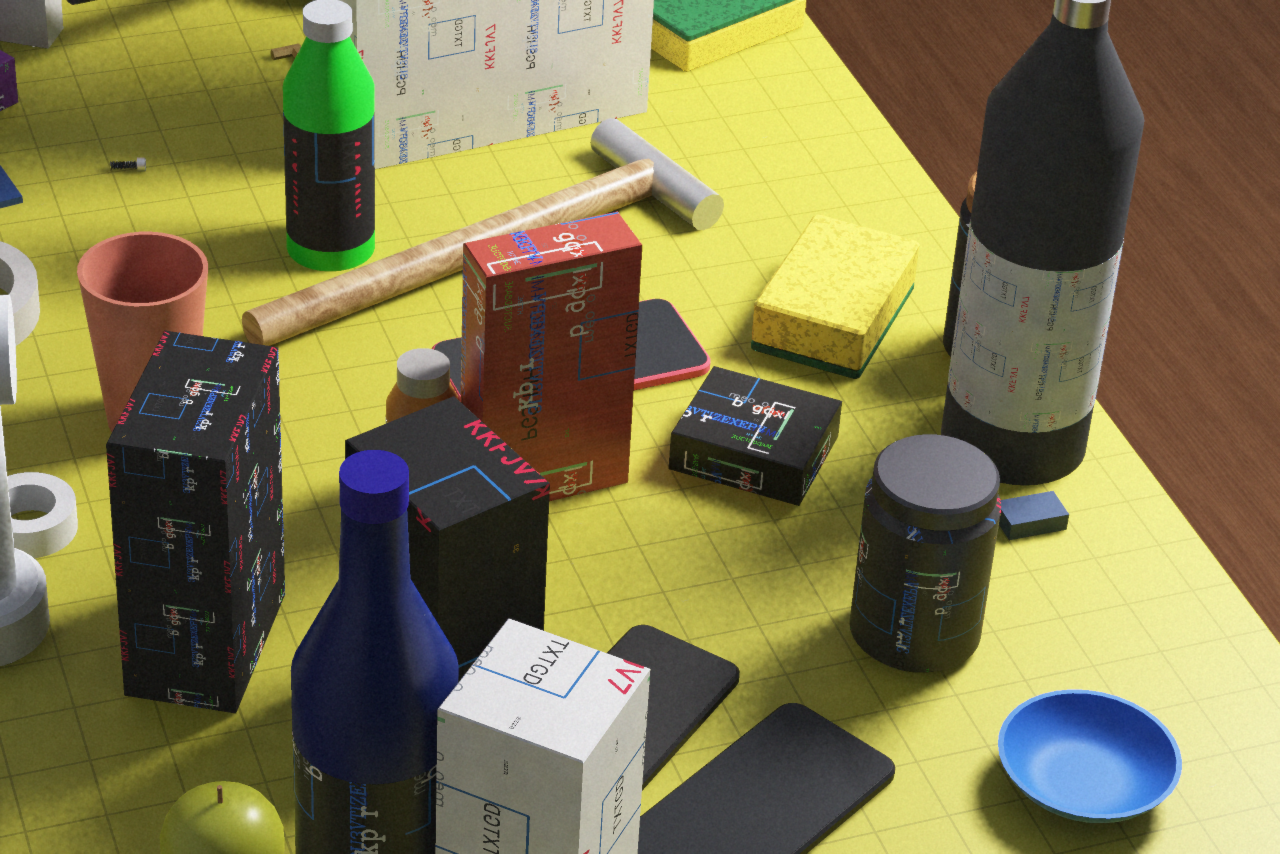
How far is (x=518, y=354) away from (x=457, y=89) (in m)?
0.384

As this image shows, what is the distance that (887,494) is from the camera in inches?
64.19

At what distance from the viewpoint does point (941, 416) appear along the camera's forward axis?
1.877m

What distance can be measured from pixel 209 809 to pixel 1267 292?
1.866 meters

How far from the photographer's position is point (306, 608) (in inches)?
67.32

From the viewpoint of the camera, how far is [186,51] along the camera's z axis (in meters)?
2.165

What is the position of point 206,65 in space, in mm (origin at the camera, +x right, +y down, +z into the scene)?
(-302, -252, 2152)

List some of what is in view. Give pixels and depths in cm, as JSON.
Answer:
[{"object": "box", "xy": [555, 346], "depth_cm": 172.4}]

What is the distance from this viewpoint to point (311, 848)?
1436 mm

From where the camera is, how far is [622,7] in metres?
2.069

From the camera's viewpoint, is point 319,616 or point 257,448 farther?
point 257,448

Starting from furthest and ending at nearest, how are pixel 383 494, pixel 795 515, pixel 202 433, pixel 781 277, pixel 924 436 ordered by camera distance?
pixel 781 277, pixel 795 515, pixel 924 436, pixel 202 433, pixel 383 494

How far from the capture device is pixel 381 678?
1.366 m

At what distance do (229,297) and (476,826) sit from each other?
2.038 ft

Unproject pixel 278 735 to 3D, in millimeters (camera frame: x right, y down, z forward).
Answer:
(-191, 163, 1630)

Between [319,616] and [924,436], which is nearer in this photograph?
[319,616]

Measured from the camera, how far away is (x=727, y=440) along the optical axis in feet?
5.909

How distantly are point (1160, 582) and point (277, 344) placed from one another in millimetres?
556
